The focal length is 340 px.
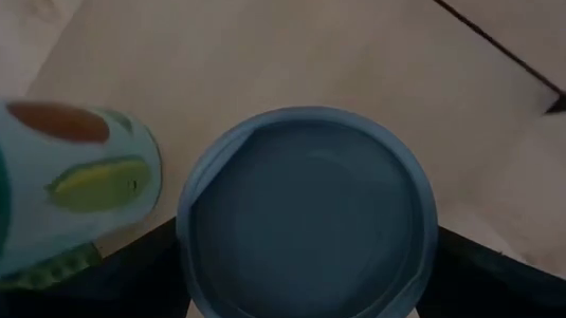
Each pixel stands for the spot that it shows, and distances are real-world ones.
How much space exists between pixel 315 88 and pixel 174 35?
0.08 m

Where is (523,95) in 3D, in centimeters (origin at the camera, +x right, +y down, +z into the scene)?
(9.7, -2.6, 14.1)

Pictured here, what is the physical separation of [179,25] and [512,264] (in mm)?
167

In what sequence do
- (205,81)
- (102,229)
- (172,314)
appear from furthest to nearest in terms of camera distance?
(205,81) → (102,229) → (172,314)

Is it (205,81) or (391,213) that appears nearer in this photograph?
(391,213)

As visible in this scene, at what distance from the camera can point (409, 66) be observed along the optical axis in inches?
6.00

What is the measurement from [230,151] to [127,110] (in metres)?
0.11

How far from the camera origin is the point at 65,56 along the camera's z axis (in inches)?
7.14

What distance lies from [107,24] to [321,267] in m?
0.17

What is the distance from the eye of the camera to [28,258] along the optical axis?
10.8 centimetres

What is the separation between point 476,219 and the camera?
18.8 centimetres

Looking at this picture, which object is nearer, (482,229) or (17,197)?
(17,197)

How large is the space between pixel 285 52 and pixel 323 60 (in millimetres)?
18

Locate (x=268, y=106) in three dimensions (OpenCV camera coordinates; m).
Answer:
(-0.007, -0.025, 0.166)

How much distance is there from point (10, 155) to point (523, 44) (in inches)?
8.94

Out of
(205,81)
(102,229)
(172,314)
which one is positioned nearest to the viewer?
(172,314)

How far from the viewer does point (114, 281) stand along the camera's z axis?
0.06 m

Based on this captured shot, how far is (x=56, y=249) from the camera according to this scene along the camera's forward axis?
0.12 metres

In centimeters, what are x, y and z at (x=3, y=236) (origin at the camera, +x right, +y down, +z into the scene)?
(-8.0, 2.2, 9.4)

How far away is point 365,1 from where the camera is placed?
6.08 inches

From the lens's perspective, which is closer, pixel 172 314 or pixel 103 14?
pixel 172 314

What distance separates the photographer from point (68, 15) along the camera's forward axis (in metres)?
0.23

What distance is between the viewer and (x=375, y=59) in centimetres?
15.5
